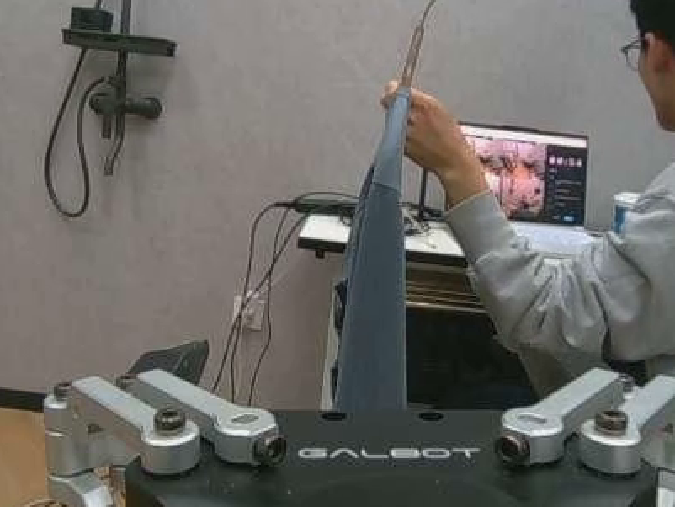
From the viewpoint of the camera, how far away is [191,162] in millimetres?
1848

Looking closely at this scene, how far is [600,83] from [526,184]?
397 millimetres

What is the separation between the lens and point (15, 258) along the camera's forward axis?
193.6cm

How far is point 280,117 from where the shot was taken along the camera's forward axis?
5.927 ft

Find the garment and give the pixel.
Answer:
(376,282)

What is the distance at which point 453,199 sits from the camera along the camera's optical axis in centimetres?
87.2

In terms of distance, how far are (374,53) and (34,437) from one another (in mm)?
1417

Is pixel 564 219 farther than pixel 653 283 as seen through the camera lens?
Yes

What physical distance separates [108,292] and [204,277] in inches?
11.43

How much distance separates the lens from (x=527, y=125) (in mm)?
1777

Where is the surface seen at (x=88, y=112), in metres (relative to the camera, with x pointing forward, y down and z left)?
(1.817, -0.395, 0.692)

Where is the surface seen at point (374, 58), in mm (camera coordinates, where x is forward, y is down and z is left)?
(1757, -529, -102)

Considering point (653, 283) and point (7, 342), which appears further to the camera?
point (7, 342)

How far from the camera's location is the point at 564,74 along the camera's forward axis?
1742 mm

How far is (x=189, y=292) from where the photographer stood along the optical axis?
193.2 centimetres

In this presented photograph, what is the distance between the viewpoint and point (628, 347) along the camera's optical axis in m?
0.816

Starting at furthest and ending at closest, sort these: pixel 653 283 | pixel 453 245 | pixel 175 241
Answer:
1. pixel 175 241
2. pixel 453 245
3. pixel 653 283

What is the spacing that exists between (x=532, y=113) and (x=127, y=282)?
1240 millimetres
